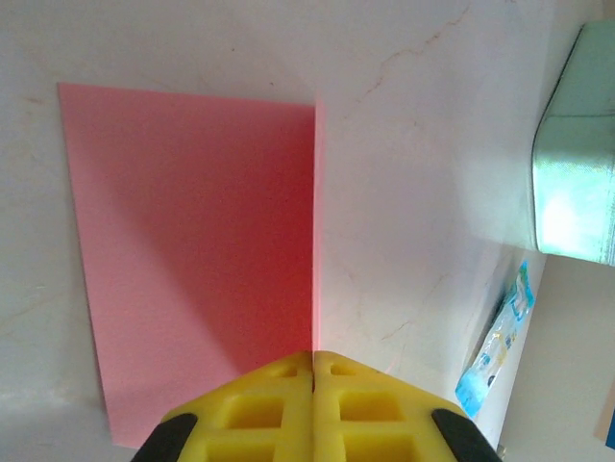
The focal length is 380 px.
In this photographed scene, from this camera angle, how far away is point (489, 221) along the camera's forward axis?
35.0 centimetres

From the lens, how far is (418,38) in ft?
0.659

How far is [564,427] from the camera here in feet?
1.977

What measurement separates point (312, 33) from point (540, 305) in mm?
673

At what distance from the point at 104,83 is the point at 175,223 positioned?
4.3cm

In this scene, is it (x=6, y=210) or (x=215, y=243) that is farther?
(x=215, y=243)

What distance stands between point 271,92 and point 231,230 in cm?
5.1

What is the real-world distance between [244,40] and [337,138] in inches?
2.34

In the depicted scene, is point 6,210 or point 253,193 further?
point 253,193

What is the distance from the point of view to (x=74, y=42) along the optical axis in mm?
90

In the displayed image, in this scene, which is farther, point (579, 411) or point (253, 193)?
point (579, 411)

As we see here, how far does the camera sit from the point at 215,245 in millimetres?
127

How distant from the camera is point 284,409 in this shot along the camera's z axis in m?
0.068

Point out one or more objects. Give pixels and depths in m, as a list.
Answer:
- table (423, 183): 0.235 m

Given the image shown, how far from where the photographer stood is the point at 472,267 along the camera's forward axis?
1.107ft

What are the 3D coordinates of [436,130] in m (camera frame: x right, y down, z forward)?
(0.081, -0.063, 0.236)

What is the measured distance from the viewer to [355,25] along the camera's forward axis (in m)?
0.162

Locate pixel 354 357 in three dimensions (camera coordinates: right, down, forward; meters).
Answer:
(0.026, 0.072, 0.214)
